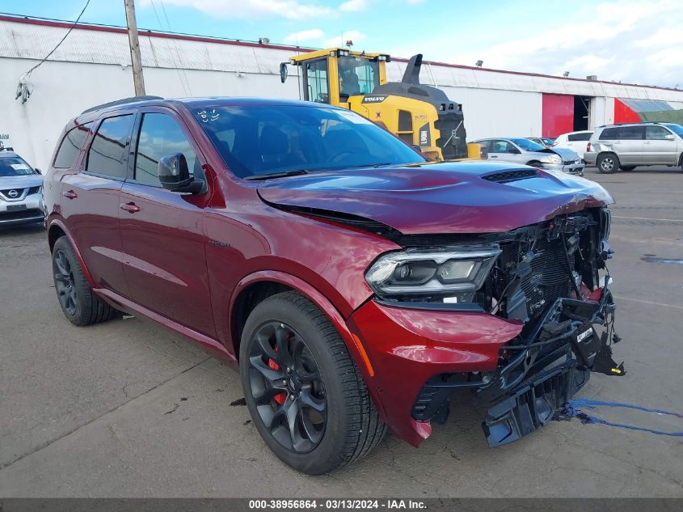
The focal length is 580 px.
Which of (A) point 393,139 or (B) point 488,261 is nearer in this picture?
(B) point 488,261

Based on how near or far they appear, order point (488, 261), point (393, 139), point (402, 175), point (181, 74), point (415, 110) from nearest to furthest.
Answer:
point (488, 261) < point (402, 175) < point (393, 139) < point (415, 110) < point (181, 74)

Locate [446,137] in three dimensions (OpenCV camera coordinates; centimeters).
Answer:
(235, -266, 1305)

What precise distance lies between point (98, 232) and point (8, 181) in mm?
8325

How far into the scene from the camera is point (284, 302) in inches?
106

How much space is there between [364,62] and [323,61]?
111cm

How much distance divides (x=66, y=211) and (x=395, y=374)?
3598 millimetres

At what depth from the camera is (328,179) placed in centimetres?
298

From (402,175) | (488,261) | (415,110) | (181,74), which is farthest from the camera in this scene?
(181,74)

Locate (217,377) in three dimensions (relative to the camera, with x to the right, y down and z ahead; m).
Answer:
(-0.85, 0.83, 3.98)

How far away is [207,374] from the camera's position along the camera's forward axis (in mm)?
4051

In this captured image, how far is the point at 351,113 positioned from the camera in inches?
175

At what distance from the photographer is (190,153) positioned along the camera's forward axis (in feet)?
11.3

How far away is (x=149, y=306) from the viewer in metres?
3.91

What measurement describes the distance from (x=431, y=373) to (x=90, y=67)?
2226cm

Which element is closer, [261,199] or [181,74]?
[261,199]

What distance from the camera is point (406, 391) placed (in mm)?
2348

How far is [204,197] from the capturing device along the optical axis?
10.5 feet

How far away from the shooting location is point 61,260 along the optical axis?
5.18 meters

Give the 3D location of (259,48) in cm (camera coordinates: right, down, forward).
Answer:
(-369, -930, 2608)

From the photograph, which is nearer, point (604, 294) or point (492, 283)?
point (492, 283)

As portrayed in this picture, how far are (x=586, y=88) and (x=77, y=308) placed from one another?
4942 cm

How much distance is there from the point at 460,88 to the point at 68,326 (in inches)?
1289
